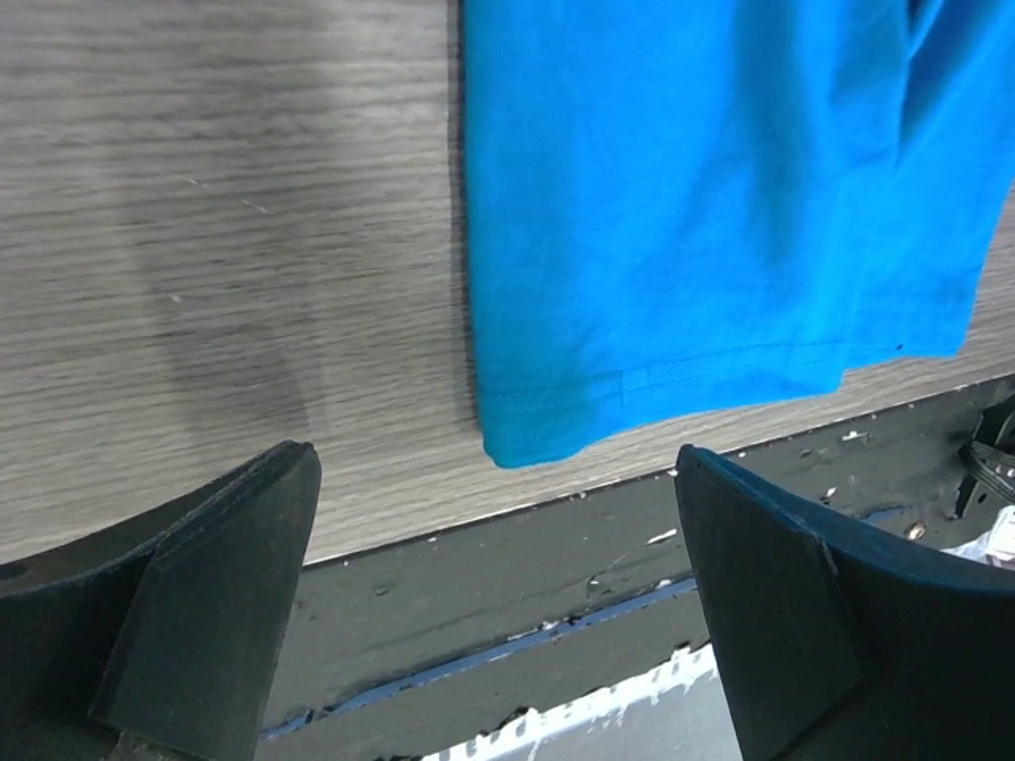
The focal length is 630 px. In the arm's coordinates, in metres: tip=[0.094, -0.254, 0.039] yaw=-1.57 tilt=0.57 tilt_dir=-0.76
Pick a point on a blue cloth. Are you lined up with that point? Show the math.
Blue cloth: pixel (692, 173)
Spot straight below the gripper: (454, 408)
Offset right in the image: about 0.065 m
Offset up in the image: about 0.060 m
Image right, in the arm's axes = (cos(yaw), sin(yaw)) = (cos(-1.57), sin(-1.57)) = (0.001, -1.000)
Image up, in the arm's axes = (-sin(yaw), cos(yaw)) = (1.000, 0.001)
Move = offset right * image right + offset up * image up = 0.065 * (0.001, -1.000) + 0.060 * (1.000, 0.001) = (0.060, -0.065) m
Goal = tip + move = (0.094, -0.254) + (0.060, -0.065) = (0.154, -0.319) m
Length of the move = sqrt(0.060^2 + (-0.065)^2) = 0.088 m
Lined up (within 0.02 m)? 0.088 >= 0.02, so no
